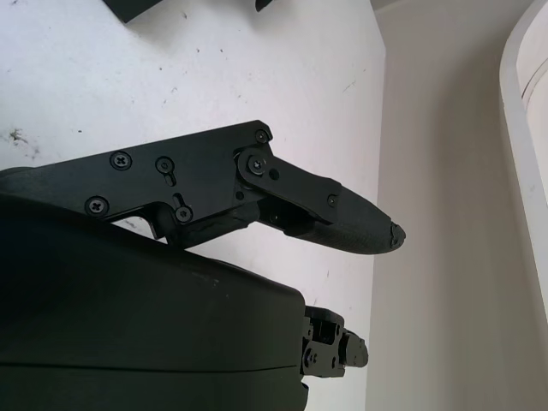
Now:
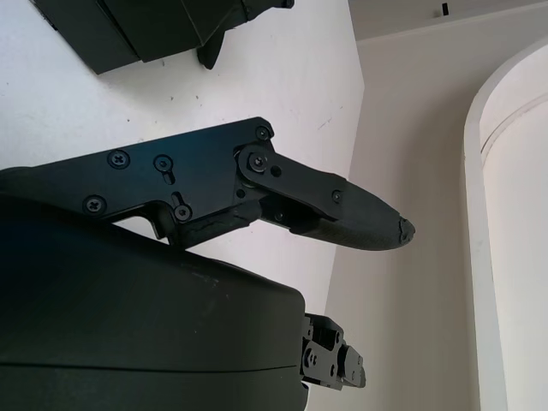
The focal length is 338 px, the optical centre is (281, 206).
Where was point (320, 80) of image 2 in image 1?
[340, 41]
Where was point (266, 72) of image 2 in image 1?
[285, 29]
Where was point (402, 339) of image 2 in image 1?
[456, 302]
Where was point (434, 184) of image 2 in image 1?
[472, 140]
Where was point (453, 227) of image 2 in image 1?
[498, 181]
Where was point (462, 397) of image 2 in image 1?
[530, 355]
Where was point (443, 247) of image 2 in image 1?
[489, 203]
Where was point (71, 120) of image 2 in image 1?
[108, 66]
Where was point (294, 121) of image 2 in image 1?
[318, 80]
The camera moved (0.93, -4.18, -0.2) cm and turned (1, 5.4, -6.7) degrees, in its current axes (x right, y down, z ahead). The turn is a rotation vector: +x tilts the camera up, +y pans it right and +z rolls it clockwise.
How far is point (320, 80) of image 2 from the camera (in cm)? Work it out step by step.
Match in image 1: (340, 41)
Lens distortion: small
Without the rotation = (340, 41) rotated by (-1, -5.4, 6.7) degrees = (325, 56)
Disparity in y = 56 - 80 = -24 px
Pixels from centre = 56 - 206 = -150 px
Depth = (focal length * move down - pixels from centre * move ahead) / disparity = (338 * (-4.18) - (-150) * (-0.2)) / (-24) = (-1412.84 - 30) / (-24) = -1442.84 / (-24) = 60.1 cm
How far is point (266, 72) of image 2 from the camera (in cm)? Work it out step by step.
Match in image 1: (285, 29)
Lens distortion: small
Without the rotation = (285, 29) rotated by (-1, -5.4, 6.7) degrees = (273, 36)
Disparity in y = 36 - 72 = -36 px
Pixels from centre = 36 - 206 = -170 px
Depth = (focal length * move down - pixels from centre * move ahead) / disparity = (338 * (-4.18) - (-170) * (-0.2)) / (-36) = (-1412.84 - 34) / (-36) = -1446.84 / (-36) = 40.2 cm
